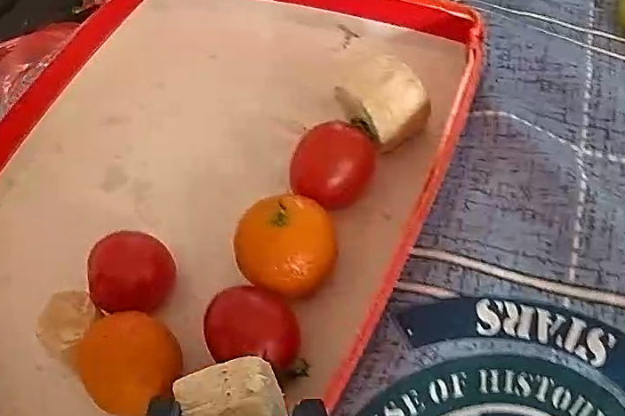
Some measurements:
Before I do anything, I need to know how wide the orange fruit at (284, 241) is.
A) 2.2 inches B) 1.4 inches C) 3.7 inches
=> B) 1.4 inches
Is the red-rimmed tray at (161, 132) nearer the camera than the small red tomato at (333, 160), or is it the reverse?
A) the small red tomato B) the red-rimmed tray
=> A) the small red tomato
